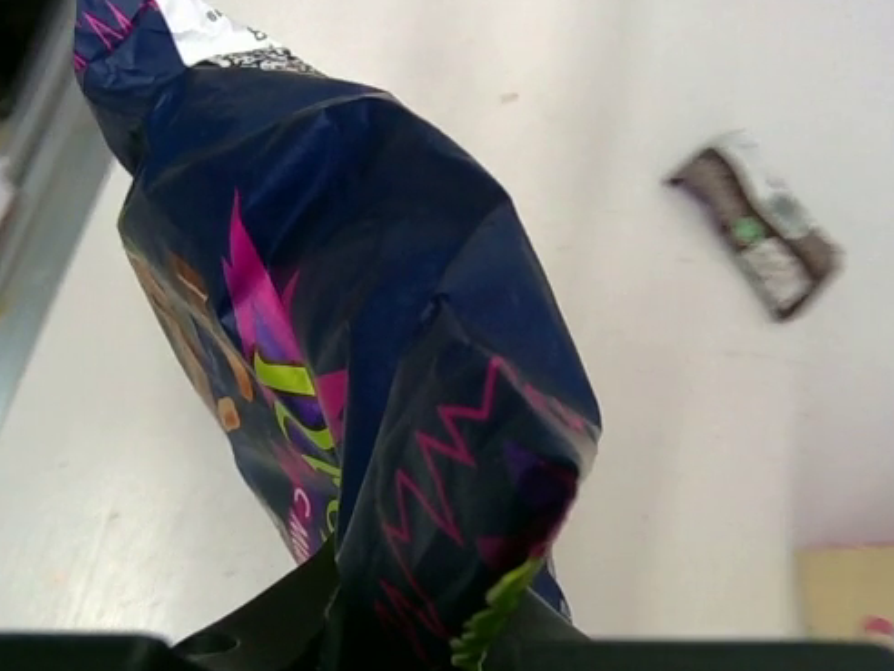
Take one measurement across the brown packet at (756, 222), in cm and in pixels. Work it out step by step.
Actual size ≈ 11.6 cm
Edges: (699, 150), (814, 294)
Size in pixels = √((814 - 699)² + (294 - 150)²) = 184 px
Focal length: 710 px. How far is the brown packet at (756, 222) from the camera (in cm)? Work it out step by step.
Depth = focal length · actual size / size in pixels = 710 · 11.6 / 184 = 44.8 cm
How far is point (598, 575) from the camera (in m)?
0.398
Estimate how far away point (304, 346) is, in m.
0.118
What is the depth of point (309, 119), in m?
0.118
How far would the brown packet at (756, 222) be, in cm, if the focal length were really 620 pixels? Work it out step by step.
Depth = focal length · actual size / size in pixels = 620 · 11.6 / 184 = 39.1 cm
